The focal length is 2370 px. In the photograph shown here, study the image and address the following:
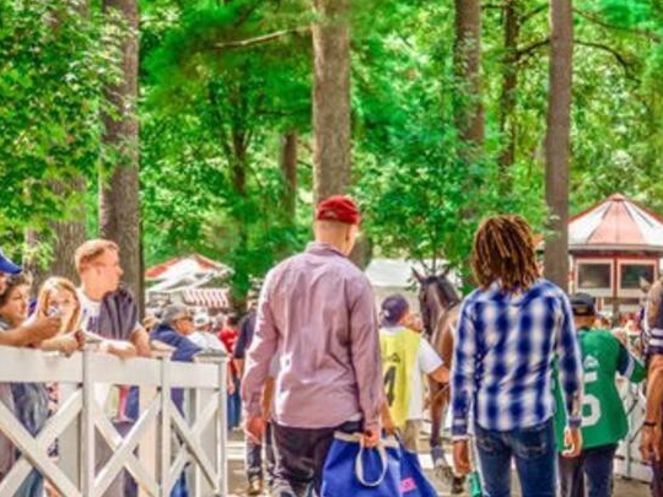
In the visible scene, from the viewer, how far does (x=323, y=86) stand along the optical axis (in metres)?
26.5

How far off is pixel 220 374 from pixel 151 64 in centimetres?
1439

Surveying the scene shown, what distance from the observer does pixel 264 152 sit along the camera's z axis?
46906 millimetres

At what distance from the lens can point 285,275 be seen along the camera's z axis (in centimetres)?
1173

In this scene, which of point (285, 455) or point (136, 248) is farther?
point (136, 248)

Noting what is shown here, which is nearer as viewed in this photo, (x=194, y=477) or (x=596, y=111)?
(x=194, y=477)

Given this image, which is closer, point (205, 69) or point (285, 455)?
point (285, 455)

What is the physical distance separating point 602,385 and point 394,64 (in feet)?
74.7

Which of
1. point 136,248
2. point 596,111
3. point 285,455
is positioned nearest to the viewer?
point 285,455

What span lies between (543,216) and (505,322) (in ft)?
78.1

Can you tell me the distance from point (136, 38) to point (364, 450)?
8.75 meters

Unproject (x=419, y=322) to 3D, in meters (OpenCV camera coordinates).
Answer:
(1.21, 1.01, 32.58)

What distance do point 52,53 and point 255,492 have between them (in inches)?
323

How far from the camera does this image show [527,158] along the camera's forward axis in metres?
48.0

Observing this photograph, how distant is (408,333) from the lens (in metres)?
22.3

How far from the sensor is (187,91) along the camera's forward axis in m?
29.8

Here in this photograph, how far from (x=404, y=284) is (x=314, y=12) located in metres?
25.2

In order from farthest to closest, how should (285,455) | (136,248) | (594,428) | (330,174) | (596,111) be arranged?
(596,111), (330,174), (136,248), (594,428), (285,455)

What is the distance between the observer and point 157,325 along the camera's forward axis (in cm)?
1955

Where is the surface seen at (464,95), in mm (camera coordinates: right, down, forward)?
(2094, -2413, 37225)

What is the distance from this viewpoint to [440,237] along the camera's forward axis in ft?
120

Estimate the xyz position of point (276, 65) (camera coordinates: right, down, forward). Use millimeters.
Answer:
(-683, -2288, 29637)

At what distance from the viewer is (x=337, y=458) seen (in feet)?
37.5
